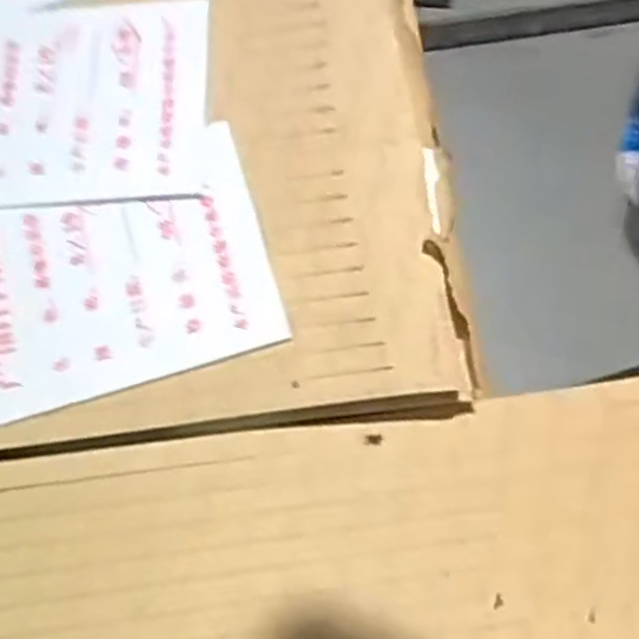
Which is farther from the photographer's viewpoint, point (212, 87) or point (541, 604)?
point (212, 87)

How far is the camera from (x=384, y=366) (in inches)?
9.70

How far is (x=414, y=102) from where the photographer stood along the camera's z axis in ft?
0.898

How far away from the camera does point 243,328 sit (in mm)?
249

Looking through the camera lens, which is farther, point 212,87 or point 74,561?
point 212,87

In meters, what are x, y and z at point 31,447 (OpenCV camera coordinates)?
(-0.086, 0.038, 0.245)

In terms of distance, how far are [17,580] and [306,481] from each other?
89 millimetres

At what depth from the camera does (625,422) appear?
0.862ft

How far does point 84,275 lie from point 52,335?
0.070 ft

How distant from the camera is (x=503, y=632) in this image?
0.794 ft

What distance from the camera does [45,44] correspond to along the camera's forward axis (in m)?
0.281

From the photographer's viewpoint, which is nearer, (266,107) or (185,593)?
(185,593)

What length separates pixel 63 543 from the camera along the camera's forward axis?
24.3 centimetres

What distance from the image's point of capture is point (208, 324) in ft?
0.819

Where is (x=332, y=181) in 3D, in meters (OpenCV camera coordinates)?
(0.004, -0.044, 0.261)

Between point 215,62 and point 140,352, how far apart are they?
103 mm

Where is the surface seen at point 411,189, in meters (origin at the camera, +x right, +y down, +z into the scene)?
(0.028, -0.041, 0.259)

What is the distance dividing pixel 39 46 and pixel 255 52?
3.01 inches

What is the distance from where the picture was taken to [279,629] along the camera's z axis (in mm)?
237

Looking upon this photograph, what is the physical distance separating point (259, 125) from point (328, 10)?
0.161 feet

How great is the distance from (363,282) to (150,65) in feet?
0.350
